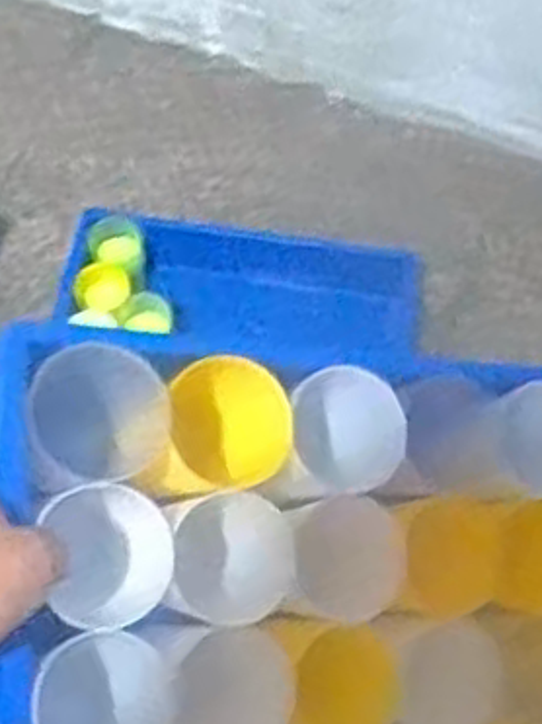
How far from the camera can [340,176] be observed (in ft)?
5.222

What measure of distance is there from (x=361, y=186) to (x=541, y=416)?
3.200ft

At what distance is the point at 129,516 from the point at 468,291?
1.077 meters

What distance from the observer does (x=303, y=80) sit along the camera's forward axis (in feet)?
5.328

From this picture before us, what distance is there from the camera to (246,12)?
1.607 meters

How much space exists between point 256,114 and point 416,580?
1.114 meters

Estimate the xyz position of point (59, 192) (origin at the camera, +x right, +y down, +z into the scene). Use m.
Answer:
(-0.265, -0.211, 1.521)

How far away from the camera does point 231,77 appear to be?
165.1 cm

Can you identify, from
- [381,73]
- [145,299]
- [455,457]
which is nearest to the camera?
[455,457]

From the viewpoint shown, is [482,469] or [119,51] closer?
[482,469]

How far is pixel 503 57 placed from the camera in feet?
5.068

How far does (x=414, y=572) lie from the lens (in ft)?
1.994

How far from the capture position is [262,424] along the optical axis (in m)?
0.557

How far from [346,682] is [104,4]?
1.292m

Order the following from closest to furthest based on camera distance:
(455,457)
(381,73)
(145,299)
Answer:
(455,457) → (145,299) → (381,73)

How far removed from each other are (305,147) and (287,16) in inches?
6.52

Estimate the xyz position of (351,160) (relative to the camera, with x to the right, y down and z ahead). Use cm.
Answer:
(10.9, -26.6, 160.2)

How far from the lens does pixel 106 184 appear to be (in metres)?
1.556

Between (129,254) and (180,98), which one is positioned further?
(180,98)

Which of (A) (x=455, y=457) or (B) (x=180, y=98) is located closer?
(A) (x=455, y=457)

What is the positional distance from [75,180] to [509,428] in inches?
39.93

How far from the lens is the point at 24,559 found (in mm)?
471

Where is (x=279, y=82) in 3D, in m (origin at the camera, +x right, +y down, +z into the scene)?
(0.013, -0.373, 1.636)
